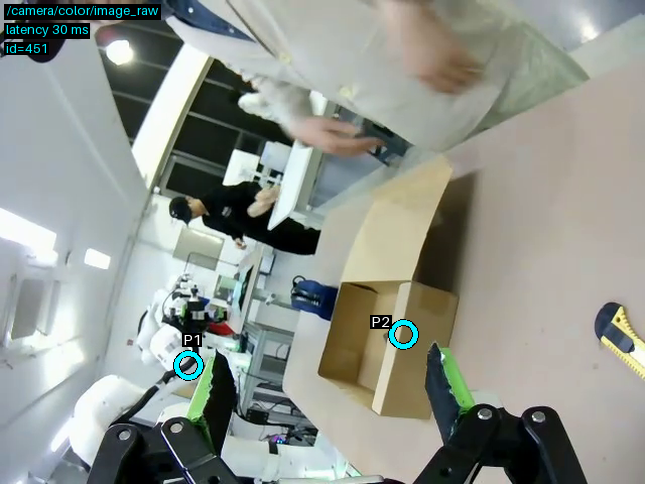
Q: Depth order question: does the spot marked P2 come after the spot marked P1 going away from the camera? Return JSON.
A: {"result": false}
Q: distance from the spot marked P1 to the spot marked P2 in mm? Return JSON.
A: {"result_mm": 755}
